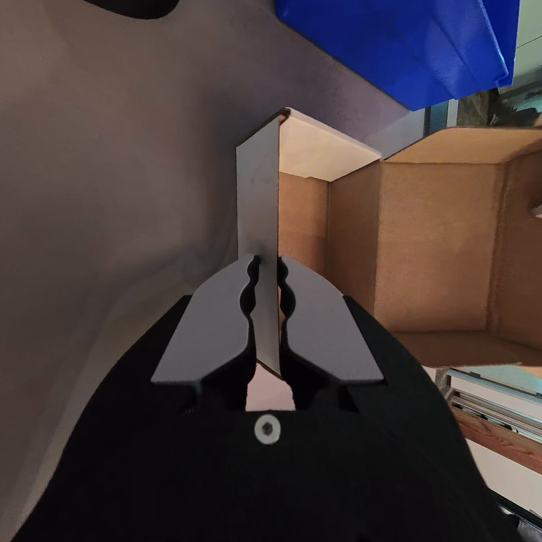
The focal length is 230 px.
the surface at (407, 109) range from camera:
32.8 cm.
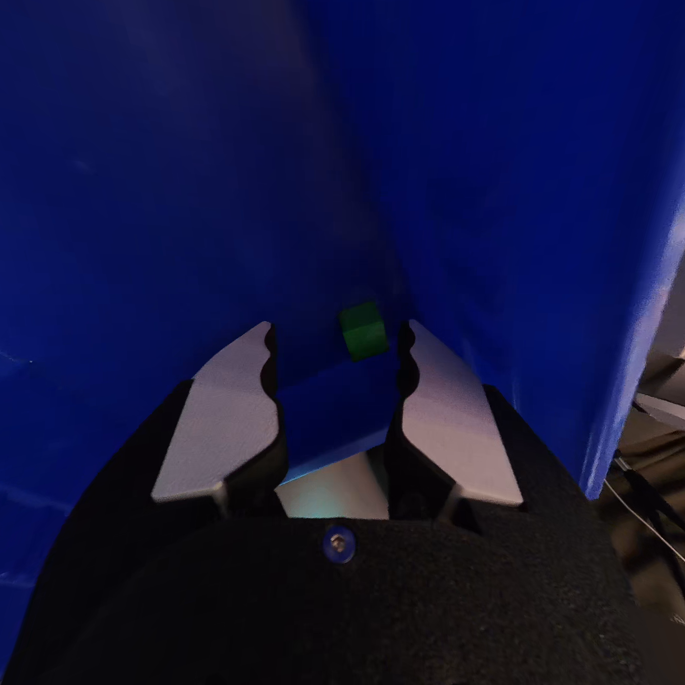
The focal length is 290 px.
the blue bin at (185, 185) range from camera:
10.7 cm.
